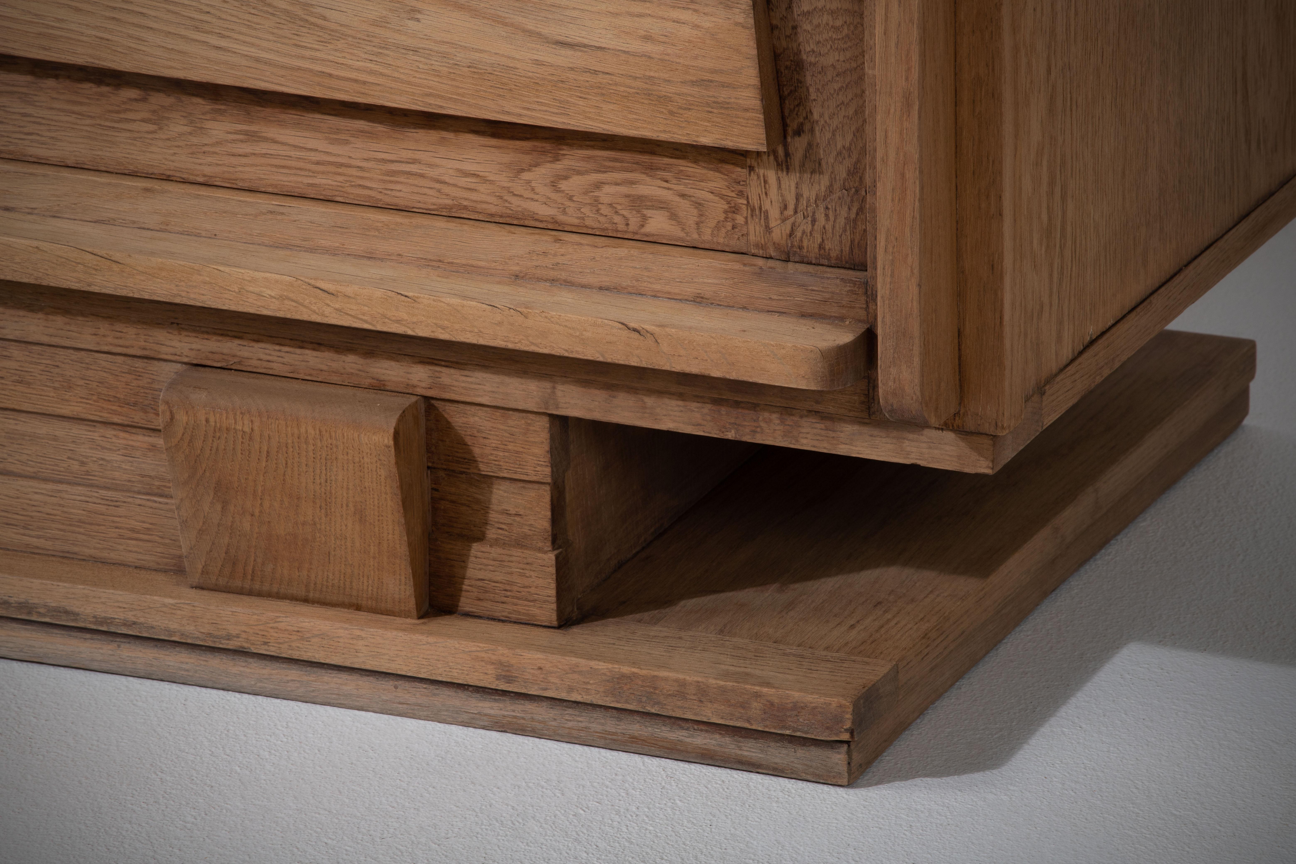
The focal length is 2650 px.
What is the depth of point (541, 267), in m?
1.106
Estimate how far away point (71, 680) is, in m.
1.188
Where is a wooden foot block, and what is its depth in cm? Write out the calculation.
Location: (300, 490)
Edges: (162, 412), (427, 560)
Size in the image = √((427 - 162)² + (560 - 412)²) = 304 px
True size ≈ 13.0 cm
Depth = focal length × true size / size in the image = 2650 × 13.0 / 304 = 113.3 cm
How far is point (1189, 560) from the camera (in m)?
1.286
